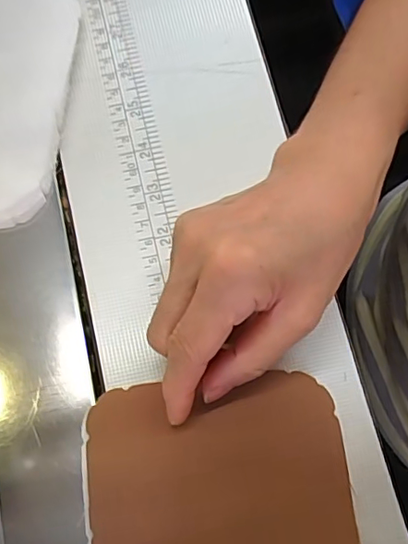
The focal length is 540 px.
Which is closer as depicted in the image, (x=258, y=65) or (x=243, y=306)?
(x=243, y=306)

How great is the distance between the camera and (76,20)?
12.72 inches

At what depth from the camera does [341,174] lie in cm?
23.4

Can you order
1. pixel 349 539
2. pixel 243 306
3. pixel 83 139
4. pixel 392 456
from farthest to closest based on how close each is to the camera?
pixel 392 456, pixel 83 139, pixel 349 539, pixel 243 306

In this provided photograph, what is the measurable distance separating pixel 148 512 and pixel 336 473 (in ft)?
0.285

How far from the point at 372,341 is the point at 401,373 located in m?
0.049

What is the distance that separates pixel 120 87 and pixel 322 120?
0.116 m

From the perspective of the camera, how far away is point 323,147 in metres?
0.247

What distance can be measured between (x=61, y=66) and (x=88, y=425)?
197mm

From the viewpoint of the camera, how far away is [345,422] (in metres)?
0.245

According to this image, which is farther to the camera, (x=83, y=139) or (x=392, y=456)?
(x=392, y=456)

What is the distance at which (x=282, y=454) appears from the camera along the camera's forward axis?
23.4 cm

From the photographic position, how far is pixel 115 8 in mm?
335

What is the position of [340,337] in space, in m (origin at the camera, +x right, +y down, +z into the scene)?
(0.065, 0.033, 0.259)

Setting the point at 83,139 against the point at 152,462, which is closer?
the point at 152,462

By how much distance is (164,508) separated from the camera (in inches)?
8.80

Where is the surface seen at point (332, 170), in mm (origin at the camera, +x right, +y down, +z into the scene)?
(53, -39, 235)

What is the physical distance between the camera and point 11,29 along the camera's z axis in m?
0.316

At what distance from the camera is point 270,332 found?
219 mm

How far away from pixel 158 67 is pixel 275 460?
221mm

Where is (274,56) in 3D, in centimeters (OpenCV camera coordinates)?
(14.3, -42.9, 122.2)

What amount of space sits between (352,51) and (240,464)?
0.212 m

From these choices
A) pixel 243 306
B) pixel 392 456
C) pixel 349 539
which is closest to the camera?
pixel 243 306
